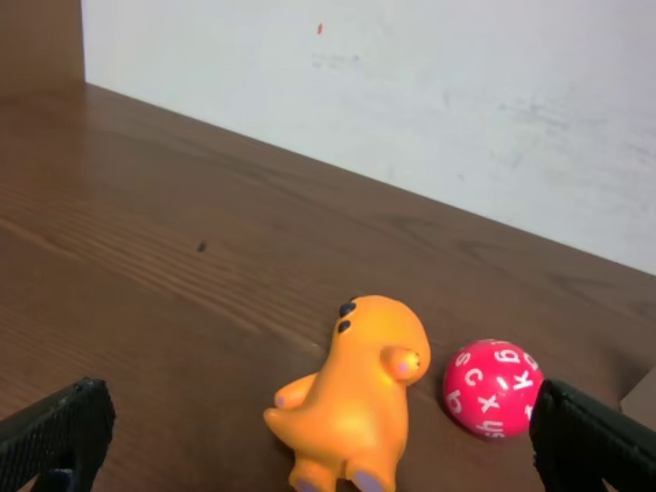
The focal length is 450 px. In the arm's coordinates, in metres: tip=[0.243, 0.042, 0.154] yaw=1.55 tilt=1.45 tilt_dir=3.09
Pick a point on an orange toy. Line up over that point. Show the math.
Orange toy: pixel (340, 416)
Going straight down, the gripper lands: below the image
Offset right in the image: about 0.039 m
Offset up in the image: about 0.078 m
Image right, in the arm's axes = (cos(yaw), sin(yaw)) = (cos(1.55), sin(1.55)) = (0.021, 1.000)
Image up, in the arm's axes = (-sin(yaw), cos(yaw)) = (-1.000, 0.021)
Move = offset right * image right + offset up * image up = 0.039 * (0.021, 1.000) + 0.078 * (-1.000, 0.021) = (-0.077, 0.041) m
Target = tip + move = (0.243, 0.042) + (-0.077, 0.041) = (0.166, 0.083) m
Length of the move = sqrt((-0.077)^2 + 0.041^2) = 0.087 m
Already lined up (within 0.02 m)? 0.087 >= 0.02, so no
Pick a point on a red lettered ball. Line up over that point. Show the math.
Red lettered ball: pixel (495, 377)
Going straight down, the gripper lands: below the image
Offset right in the image: about 0.146 m
Offset up in the image: about 0.129 m
Image right, in the arm's axes = (cos(yaw), sin(yaw)) = (cos(1.55), sin(1.55)) = (0.021, 1.000)
Image up, in the arm's axes = (-sin(yaw), cos(yaw)) = (-1.000, 0.021)
Move = offset right * image right + offset up * image up = 0.146 * (0.021, 1.000) + 0.129 * (-1.000, 0.021) = (-0.126, 0.149) m
Target = tip + move = (0.243, 0.042) + (-0.126, 0.149) = (0.117, 0.191) m
Length of the move = sqrt((-0.126)^2 + 0.149^2) = 0.195 m
Already lined up (within 0.02 m)? 0.195 >= 0.02, so no
